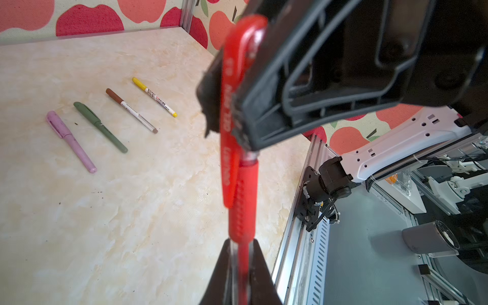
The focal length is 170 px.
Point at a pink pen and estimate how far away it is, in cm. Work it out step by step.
Location: (55, 121)
Edge pixels: (48, 112), (94, 172)
Size in the image = sqrt((94 - 48)^2 + (172 - 112)^2) = 76 px
Actual size ≈ 13.8 cm
Depth = focal length * actual size / size in the image = 170 * 13.8 / 76 = 30.9 cm
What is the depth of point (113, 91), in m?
0.394
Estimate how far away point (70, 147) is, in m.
0.309
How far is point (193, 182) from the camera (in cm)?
38.1
